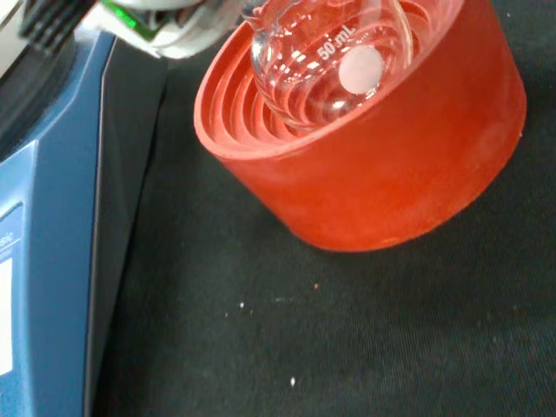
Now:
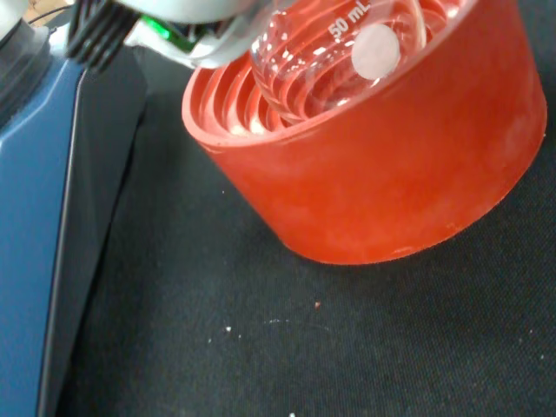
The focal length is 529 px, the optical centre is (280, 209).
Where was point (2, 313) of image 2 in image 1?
[51, 293]
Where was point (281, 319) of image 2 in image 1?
[286, 297]
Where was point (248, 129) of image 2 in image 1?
[253, 132]
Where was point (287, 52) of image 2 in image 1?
[284, 65]
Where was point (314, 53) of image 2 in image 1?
[308, 67]
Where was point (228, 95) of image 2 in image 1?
[235, 97]
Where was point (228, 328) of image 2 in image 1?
[242, 304]
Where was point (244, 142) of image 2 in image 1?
[245, 155]
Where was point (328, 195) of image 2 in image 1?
[321, 197]
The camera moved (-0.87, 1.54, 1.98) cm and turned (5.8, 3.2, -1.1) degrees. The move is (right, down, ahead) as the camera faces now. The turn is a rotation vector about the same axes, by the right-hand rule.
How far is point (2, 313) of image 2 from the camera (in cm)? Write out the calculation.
Match in image 1: (51, 293)
Lens distortion: small
Without the rotation = (51, 293) rotated by (-5.8, -3.2, 1.1) degrees = (7, 347)
Disparity in y = 347 − 313 = 34 px
Pixels from centre = 347 − 209 = 138 px
Depth = (focal length × move down − pixels from centre × move ahead) / disparity = (529 × 1.54 − 138 × 1.98) / 34 = (814.66 − 273.24) / 34 = 541.42 / 34 = 15.9 cm
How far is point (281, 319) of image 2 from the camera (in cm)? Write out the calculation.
Match in image 1: (286, 297)
Lens distortion: small
Without the rotation = (286, 297) rotated by (-5.8, -3.2, 1.1) degrees = (254, 353)
Disparity in y = 353 − 319 = 34 px
Pixels from centre = 353 − 209 = 144 px
Depth = (focal length × move down − pixels from centre × move ahead) / disparity = (529 × 1.54 − 144 × 1.98) / 34 = (814.66 − 285.12) / 34 = 529.54 / 34 = 15.6 cm
